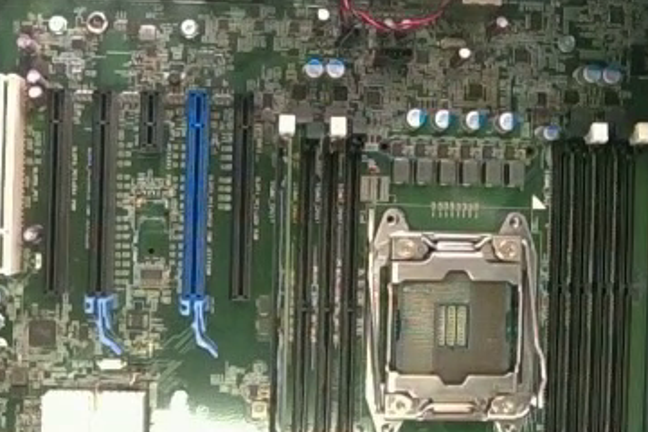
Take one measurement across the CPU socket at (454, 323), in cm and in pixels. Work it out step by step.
True size ≈ 8.5 cm
Edge pixels: (454, 233), (454, 420)
Apparent size = 420 - 233 = 187 px
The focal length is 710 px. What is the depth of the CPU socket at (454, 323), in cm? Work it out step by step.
Distance from the camera = focal length * true size / apparent size = 710 * 8.5 / 187 = 32.3 cm
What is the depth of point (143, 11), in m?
0.321
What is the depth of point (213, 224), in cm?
32.2
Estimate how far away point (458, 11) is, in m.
0.315
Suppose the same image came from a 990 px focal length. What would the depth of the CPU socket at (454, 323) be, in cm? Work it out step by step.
Distance from the camera = focal length * true size / apparent size = 990 * 8.5 / 187 = 45.0 cm
